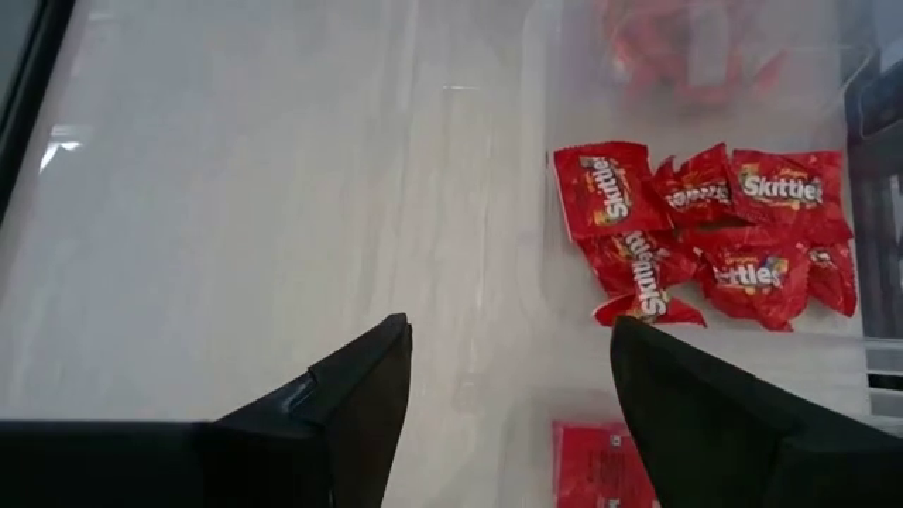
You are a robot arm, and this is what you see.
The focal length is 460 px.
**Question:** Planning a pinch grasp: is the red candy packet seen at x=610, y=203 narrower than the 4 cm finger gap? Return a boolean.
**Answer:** False

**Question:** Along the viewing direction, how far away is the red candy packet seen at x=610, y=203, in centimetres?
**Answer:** Approximately 33.1 cm.

